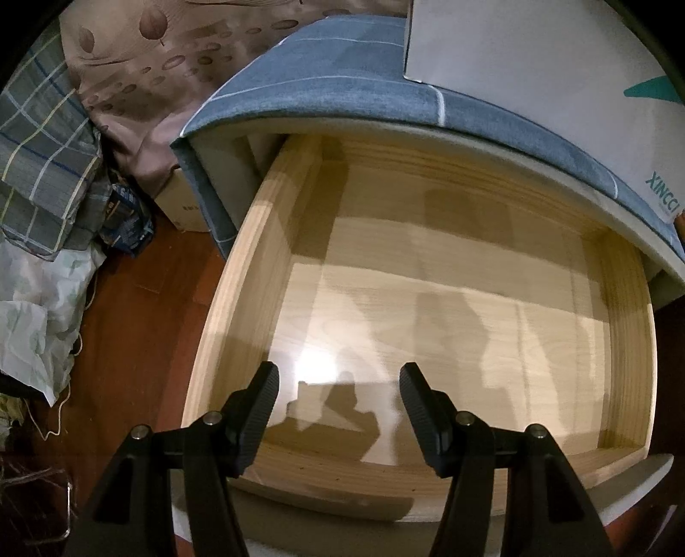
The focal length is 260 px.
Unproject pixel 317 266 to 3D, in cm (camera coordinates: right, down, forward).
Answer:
(-1.8, -2.4, 22.4)

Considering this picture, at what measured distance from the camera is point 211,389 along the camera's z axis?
12.1cm

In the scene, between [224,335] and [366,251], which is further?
[366,251]

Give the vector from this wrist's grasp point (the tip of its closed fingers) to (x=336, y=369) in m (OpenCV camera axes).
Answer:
(-0.001, 0.022, 0.064)

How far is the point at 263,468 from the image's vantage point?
0.112 m

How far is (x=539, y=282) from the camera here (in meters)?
0.216

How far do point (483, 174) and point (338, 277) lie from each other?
189mm

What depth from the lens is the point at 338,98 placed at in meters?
0.091

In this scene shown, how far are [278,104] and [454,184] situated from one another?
226 mm

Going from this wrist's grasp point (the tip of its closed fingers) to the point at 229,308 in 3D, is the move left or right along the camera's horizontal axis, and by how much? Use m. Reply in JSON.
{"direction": "left", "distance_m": 0.060}

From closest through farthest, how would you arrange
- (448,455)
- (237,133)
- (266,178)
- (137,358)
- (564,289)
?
(448,455), (237,133), (266,178), (564,289), (137,358)

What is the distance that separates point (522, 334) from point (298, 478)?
0.219 metres

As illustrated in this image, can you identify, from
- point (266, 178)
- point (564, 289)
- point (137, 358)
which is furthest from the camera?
point (137, 358)

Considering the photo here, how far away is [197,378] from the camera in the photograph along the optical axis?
0.120 metres

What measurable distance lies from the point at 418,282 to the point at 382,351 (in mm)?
67

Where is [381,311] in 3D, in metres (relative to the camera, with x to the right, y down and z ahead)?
(0.035, 0.013, 0.210)

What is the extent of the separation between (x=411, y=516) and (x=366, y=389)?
10.5cm

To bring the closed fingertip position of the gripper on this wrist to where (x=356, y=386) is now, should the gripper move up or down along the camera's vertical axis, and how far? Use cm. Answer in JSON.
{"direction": "down", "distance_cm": 3.4}

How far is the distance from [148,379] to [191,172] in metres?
0.584

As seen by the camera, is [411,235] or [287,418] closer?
[287,418]

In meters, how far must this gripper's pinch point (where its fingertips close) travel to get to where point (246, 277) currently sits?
0.071

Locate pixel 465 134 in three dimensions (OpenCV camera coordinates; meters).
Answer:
(0.058, -0.073, 0.093)

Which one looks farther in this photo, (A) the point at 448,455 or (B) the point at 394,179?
(B) the point at 394,179

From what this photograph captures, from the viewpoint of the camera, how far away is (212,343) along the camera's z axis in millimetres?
127

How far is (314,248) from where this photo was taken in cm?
23.0

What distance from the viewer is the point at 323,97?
0.092 m

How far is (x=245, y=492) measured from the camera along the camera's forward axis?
0.330 ft
